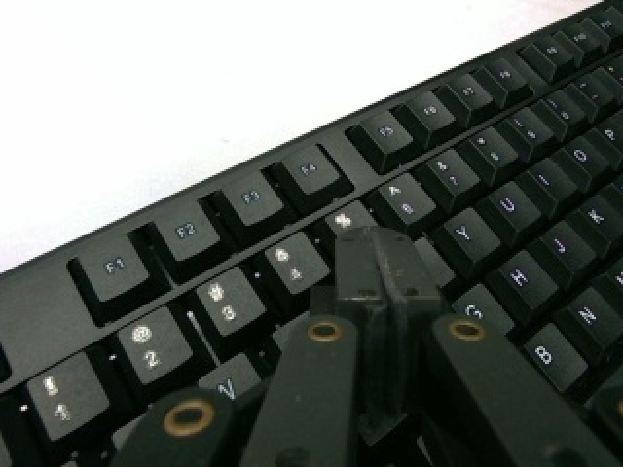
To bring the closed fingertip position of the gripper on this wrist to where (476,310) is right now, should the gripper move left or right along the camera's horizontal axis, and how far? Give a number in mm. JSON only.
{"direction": "right", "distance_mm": 27}

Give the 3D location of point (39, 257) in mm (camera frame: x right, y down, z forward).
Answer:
(-66, 6, 106)

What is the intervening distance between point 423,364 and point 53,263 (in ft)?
0.29

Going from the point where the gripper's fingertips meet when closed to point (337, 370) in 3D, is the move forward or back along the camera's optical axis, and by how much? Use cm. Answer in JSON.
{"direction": "back", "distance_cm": 5.5}

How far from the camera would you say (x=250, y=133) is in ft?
0.51

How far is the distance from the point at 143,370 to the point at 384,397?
0.173ft

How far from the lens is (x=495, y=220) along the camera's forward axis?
12.4cm

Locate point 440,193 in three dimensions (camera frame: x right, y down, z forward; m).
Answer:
(0.039, -0.012, 0.125)

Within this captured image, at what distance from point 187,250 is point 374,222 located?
50 mm

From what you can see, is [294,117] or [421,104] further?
[294,117]

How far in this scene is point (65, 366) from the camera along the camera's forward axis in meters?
0.09

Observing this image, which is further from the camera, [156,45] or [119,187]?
[156,45]

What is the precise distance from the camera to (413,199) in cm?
12.1

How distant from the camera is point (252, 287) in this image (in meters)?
0.11

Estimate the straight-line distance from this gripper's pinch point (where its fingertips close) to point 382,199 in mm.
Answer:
19

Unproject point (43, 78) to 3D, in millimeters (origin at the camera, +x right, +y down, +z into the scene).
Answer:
(-96, -56, 157)

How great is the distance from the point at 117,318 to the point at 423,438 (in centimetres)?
7.4

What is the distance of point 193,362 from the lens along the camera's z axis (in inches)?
3.83

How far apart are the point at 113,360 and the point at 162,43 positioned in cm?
12.8

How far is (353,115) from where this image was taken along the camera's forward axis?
0.14m

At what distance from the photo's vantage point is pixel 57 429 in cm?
8.8

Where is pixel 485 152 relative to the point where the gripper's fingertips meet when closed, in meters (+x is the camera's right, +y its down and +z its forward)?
(0.040, -0.033, 0.019)

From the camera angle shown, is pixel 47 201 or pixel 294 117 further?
pixel 294 117

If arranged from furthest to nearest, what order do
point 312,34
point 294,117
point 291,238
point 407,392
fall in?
point 312,34 > point 294,117 > point 291,238 > point 407,392

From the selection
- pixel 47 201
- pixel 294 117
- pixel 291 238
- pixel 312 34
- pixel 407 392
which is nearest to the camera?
pixel 407 392

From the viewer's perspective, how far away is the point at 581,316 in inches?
4.38
